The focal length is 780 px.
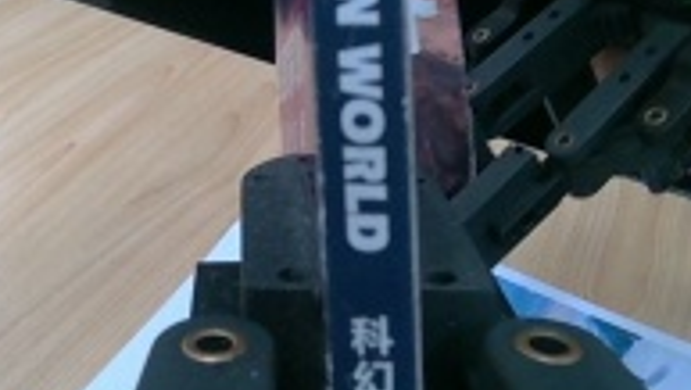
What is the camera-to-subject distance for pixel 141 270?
34.4cm

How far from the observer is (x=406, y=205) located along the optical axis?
0.063m

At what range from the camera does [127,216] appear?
1.216ft

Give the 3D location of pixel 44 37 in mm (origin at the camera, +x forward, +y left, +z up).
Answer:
(494, 200, 105)

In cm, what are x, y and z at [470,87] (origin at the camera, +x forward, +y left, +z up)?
(24.3, -3.8, 3.3)

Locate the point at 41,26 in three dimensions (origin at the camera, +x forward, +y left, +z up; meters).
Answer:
(0.505, 0.207, 0.115)

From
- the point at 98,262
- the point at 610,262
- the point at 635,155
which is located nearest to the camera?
the point at 635,155

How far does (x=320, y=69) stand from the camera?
6.1 centimetres

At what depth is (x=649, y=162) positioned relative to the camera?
0.209 m

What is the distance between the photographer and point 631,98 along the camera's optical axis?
0.687 ft

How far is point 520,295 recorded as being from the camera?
1.184ft

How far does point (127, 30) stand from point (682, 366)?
382 mm

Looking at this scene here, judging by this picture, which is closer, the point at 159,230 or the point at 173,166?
the point at 159,230

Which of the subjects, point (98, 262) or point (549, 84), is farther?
point (98, 262)

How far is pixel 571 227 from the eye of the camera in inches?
16.16

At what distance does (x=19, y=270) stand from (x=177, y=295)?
0.243ft

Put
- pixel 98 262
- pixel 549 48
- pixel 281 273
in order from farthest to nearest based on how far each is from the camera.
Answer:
pixel 98 262
pixel 549 48
pixel 281 273

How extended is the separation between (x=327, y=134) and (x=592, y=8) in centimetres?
20.3

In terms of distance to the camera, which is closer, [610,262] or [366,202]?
[366,202]

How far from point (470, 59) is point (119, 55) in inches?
11.84

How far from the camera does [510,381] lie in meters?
0.070

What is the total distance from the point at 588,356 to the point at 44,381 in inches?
10.45

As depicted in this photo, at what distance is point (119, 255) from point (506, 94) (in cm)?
19.4
